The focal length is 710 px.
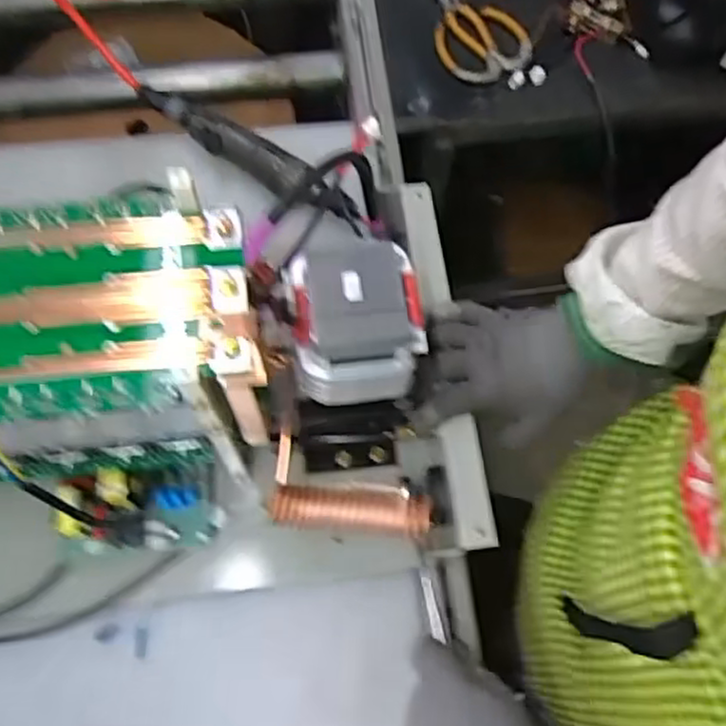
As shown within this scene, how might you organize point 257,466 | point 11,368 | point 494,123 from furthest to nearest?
1. point 494,123
2. point 257,466
3. point 11,368

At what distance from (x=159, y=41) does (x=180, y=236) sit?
2.548ft

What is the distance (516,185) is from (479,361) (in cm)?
91.4

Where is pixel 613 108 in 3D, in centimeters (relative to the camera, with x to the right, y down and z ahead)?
(27.7, -28.1, 78.7)

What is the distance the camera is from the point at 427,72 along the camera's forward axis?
0.803 meters

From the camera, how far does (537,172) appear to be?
135.6 centimetres

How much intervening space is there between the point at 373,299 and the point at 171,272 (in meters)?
0.136

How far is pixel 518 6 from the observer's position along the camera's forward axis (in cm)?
82.4

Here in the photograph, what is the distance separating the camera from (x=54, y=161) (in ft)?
2.517

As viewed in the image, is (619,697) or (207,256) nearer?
(207,256)

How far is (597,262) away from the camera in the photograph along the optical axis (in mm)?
487

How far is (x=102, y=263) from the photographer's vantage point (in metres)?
0.431

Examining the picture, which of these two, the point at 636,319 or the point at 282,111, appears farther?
the point at 282,111

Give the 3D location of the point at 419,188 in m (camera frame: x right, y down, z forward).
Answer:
(0.050, -0.155, 0.631)

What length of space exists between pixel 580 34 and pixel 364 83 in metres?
0.250

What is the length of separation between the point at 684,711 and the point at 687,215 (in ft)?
0.970

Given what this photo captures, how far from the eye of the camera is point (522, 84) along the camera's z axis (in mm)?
784

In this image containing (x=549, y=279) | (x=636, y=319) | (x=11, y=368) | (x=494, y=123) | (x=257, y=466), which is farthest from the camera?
(x=549, y=279)

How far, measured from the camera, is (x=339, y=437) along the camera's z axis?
588 mm

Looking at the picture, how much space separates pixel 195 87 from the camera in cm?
83.7

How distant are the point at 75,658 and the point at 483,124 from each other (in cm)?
65.1

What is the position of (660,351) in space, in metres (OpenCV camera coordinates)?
(0.202, -0.008, 0.482)
